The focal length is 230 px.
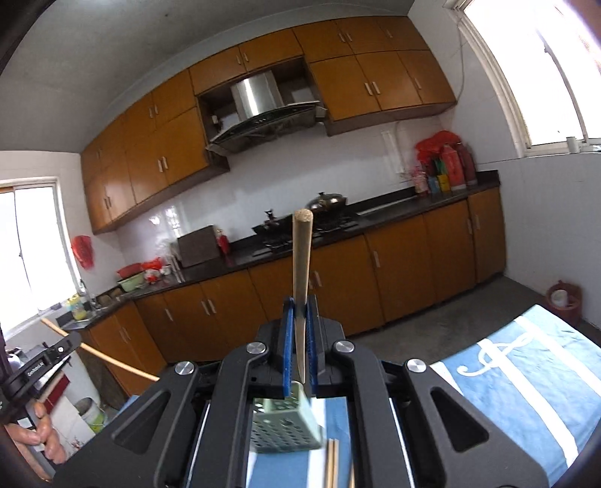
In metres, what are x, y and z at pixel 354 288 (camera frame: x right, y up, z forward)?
(0.350, -0.291, 1.470)

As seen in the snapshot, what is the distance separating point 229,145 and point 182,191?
0.716 m

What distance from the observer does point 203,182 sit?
1.968m

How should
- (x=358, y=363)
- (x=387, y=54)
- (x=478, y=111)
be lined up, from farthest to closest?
(x=387, y=54), (x=478, y=111), (x=358, y=363)

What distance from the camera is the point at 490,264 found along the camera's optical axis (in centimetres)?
136.1

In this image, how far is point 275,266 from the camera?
146.7 cm

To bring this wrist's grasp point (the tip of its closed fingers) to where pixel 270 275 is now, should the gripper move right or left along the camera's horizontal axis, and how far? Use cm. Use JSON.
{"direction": "left", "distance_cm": 19.4}

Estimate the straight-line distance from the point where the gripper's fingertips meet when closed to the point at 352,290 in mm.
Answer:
1412

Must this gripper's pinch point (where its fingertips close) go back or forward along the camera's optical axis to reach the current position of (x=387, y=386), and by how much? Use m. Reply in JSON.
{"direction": "back", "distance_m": 0.065}

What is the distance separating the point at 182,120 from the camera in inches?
59.40

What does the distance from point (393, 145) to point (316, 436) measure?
2.094m

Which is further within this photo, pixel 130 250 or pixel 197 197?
pixel 130 250

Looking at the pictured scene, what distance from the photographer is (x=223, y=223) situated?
2044mm

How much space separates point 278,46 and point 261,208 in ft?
4.704

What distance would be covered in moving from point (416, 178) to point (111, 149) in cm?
289.4

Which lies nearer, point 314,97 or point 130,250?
point 314,97

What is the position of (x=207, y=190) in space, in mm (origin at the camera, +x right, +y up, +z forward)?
(-867, 501, 2003)

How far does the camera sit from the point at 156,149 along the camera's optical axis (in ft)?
5.136

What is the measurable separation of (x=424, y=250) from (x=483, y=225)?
0.556 m

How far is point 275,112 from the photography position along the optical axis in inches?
54.24

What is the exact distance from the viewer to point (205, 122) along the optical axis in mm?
1582

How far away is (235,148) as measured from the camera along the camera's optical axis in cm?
177.5

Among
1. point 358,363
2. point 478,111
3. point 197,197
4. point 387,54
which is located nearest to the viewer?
point 358,363

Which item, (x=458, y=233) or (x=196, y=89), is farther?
(x=196, y=89)

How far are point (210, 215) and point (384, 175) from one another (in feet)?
5.299

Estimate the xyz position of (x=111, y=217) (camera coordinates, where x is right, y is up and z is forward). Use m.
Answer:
(-1.864, 0.264, 1.717)

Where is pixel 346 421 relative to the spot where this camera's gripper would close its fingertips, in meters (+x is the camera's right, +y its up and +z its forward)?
(0.086, -0.300, 0.209)
